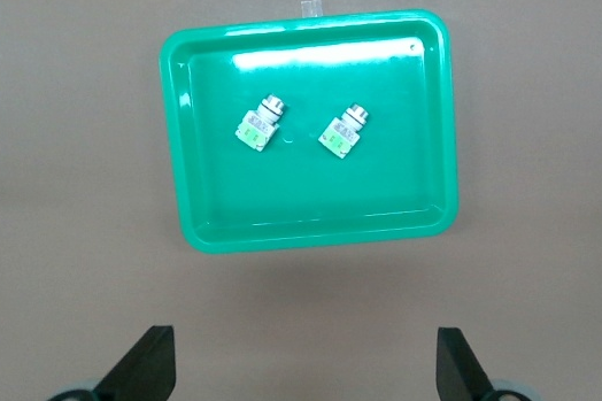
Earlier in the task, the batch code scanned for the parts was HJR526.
Fingertips to the green tray at (x=309, y=233): how far? Tell me briefly.
About 37.8cm straight-line.
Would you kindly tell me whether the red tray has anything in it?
The tray is actually green, and it has small parts in it.
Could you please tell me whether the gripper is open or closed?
It is open.
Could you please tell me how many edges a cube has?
Twelve edges.
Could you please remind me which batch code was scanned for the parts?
The batch code scanned was HJR526.
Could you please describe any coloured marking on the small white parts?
Each small white part has a light green patch on it.
